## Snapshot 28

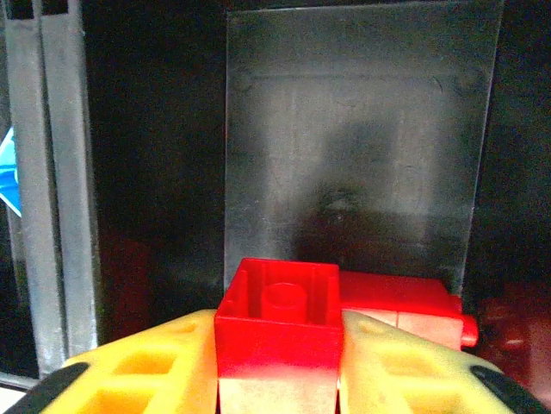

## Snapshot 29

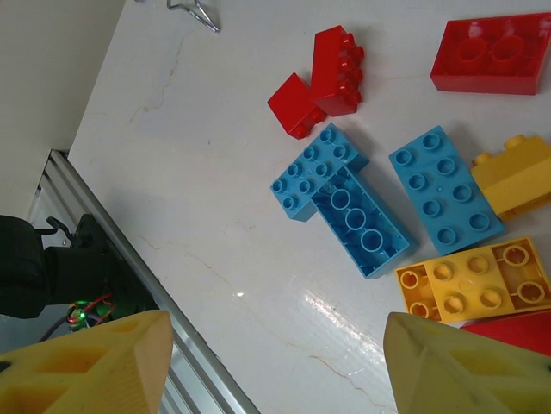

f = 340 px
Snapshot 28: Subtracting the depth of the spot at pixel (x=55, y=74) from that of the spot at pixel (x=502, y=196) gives 1.4 inches.
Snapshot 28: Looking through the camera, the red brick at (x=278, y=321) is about 3.1 inches away.
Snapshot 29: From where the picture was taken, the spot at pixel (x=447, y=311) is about 6.3 inches away.
